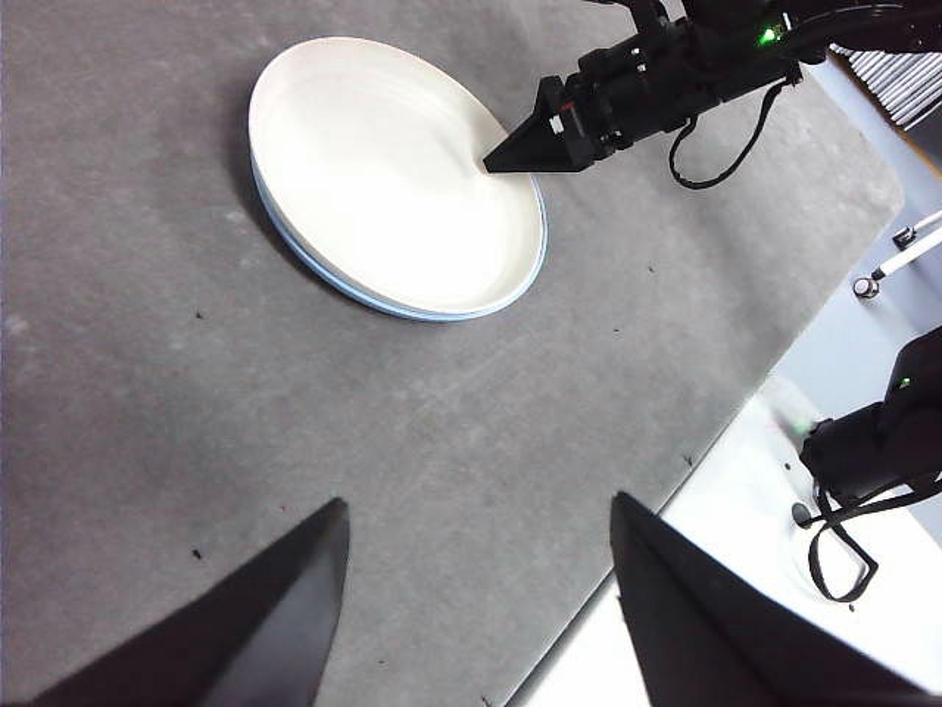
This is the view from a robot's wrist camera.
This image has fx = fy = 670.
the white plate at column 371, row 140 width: 21.0 centimetres
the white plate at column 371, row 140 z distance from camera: 46.2 centimetres
